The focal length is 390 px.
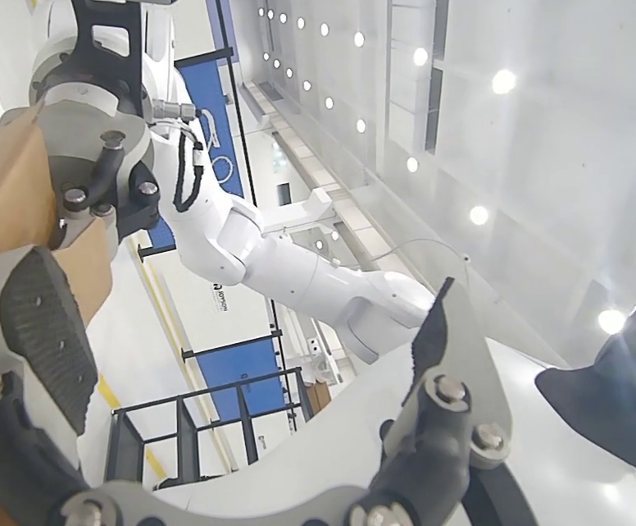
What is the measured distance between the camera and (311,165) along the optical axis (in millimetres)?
6680

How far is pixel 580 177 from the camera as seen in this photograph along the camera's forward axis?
3.712 meters

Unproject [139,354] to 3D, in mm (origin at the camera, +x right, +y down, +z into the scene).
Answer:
(-1306, 686, 2721)

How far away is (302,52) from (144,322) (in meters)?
5.656

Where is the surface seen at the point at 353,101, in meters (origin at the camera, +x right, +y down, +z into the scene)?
(0.539, -2.460, 6.162)

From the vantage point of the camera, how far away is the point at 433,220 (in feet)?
18.123

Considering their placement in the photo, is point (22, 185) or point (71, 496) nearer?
point (71, 496)

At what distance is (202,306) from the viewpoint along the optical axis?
12.379 feet

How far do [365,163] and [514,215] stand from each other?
2.601 meters

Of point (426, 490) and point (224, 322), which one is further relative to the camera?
point (224, 322)

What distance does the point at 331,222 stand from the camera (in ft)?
21.414

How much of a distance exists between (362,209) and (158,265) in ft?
12.805

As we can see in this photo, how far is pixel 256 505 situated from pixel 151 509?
0.389m

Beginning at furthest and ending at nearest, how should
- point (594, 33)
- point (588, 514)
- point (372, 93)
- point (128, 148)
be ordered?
point (372, 93) → point (594, 33) → point (588, 514) → point (128, 148)

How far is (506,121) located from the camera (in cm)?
414.6

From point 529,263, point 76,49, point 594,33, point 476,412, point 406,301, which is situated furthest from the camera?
point 529,263

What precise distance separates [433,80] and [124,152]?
535.4cm

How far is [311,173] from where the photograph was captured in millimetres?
6609

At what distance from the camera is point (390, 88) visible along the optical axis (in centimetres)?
545.8

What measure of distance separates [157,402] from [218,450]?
6.251ft

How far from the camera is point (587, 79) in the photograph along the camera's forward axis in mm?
3409

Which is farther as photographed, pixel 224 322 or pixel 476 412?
pixel 224 322

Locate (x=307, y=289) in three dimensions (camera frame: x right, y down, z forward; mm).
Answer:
(-15, 38, 573)
